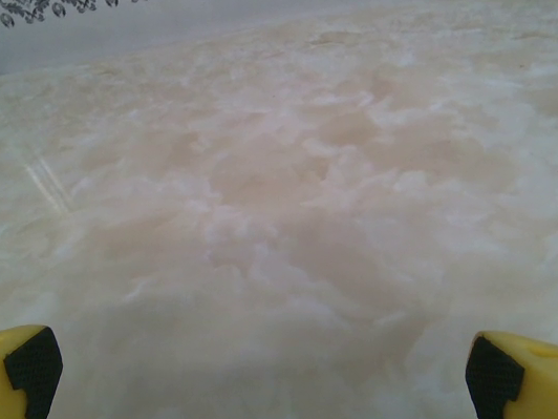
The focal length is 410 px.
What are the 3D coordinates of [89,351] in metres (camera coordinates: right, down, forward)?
(-0.083, 0.062, 0.177)

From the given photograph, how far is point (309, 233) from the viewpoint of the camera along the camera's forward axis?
0.209 metres

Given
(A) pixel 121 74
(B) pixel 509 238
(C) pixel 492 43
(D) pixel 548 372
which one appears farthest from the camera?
(A) pixel 121 74

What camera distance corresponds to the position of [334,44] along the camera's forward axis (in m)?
0.358

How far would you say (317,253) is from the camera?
0.654ft

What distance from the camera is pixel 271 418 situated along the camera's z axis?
0.149m

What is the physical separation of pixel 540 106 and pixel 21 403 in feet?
0.963

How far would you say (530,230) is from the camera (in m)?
0.193

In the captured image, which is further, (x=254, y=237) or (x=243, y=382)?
(x=254, y=237)

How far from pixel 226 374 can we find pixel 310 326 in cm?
3.9

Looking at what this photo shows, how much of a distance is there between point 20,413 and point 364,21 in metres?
0.395

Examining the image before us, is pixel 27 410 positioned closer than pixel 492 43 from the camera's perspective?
Yes

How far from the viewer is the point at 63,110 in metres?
0.345

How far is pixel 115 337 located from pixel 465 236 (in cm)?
16.5

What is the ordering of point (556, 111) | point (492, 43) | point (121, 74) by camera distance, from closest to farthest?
1. point (556, 111)
2. point (492, 43)
3. point (121, 74)

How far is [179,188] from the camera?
0.815ft

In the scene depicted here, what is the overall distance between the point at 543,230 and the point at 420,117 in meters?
0.105

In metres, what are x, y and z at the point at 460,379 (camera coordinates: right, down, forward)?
(0.065, 0.060, 0.151)

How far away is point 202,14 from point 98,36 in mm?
120

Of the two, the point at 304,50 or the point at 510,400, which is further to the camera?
the point at 304,50

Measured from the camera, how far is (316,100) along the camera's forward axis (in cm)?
29.8

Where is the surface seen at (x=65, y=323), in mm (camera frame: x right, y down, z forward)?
(-100, 54, 189)

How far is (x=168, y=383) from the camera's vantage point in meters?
0.163
